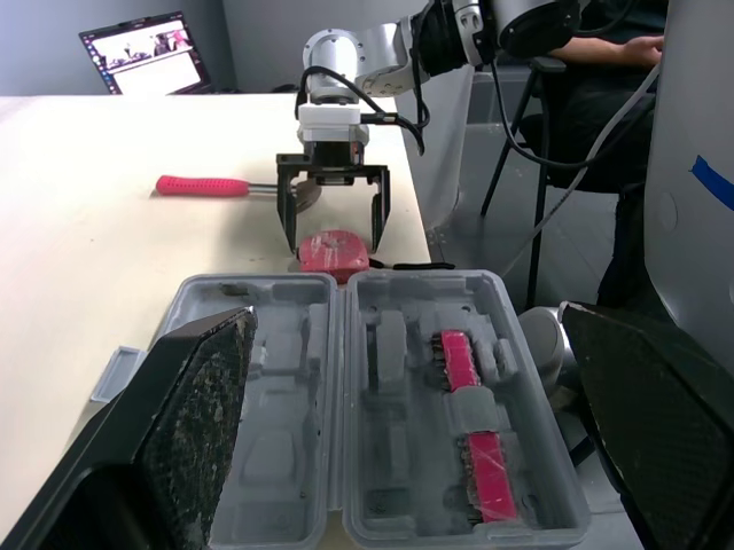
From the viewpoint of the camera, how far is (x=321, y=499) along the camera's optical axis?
21.8 centimetres

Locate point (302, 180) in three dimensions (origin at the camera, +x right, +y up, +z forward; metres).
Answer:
(-0.072, 0.097, 0.463)

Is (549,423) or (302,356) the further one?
(302,356)

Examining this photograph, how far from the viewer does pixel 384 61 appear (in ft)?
1.253

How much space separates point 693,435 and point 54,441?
309 mm

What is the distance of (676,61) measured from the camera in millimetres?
220

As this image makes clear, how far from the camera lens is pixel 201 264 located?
38.3 centimetres

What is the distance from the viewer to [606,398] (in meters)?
0.086

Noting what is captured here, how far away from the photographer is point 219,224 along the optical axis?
432 millimetres

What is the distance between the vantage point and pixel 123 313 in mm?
336

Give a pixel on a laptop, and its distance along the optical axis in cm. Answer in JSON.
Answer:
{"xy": [143, 50], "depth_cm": 98.9}

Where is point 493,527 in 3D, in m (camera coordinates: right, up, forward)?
(0.056, -0.117, 0.209)

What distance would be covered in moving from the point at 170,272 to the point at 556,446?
312mm

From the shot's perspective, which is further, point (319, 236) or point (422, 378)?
point (319, 236)

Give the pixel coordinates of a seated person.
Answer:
[596, 70]

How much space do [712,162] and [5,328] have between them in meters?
0.448

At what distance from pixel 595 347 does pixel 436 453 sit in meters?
0.177

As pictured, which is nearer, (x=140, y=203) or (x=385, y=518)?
(x=385, y=518)

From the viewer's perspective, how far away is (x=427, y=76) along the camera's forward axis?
398 mm
